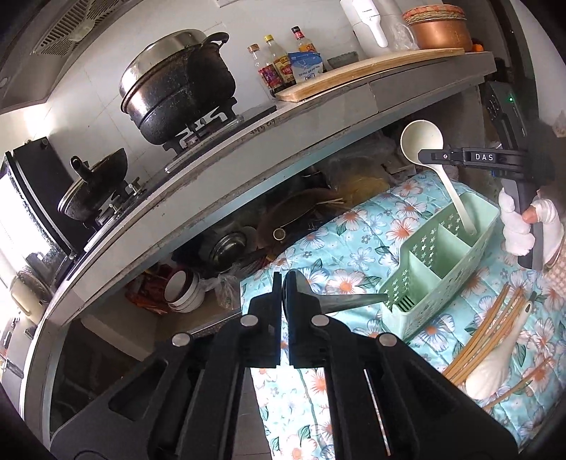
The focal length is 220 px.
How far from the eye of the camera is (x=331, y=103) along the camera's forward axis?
294 mm

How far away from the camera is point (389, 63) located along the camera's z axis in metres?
0.270

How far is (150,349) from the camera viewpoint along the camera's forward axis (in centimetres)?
61.3

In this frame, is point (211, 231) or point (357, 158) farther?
point (211, 231)

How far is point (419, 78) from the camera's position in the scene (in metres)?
0.289

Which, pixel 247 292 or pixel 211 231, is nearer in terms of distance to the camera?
pixel 247 292

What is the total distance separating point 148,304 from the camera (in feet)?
2.253

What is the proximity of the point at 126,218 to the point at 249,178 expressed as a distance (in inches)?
9.88

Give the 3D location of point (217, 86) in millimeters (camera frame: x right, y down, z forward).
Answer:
(-144, -300, 386)

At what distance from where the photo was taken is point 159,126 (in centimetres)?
37.2

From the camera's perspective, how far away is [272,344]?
0.227 ft

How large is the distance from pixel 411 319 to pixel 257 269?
0.403 meters

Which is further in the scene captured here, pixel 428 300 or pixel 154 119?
pixel 154 119

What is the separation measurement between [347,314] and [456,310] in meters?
0.176

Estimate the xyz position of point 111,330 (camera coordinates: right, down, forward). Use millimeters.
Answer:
(-589, 360, 499)

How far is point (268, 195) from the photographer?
2.502ft

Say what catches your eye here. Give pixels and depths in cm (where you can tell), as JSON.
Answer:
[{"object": "floral cloth", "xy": [339, 247], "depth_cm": 40.1}, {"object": "metal utensil", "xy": [339, 301]}, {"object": "cream ladle", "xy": [422, 141], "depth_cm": 21.0}, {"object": "green utensil caddy", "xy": [439, 262], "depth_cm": 24.4}]

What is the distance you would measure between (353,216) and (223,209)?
258mm
